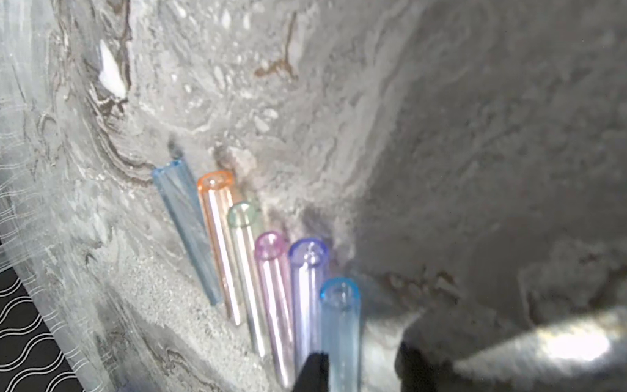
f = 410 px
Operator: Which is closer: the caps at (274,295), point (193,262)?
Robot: Going with the caps at (274,295).
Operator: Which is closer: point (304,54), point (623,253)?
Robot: Going with point (623,253).
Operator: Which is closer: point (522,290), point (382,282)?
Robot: Going with point (522,290).
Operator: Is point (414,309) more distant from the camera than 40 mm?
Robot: Yes.
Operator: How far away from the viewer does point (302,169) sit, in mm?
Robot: Around 97 mm.
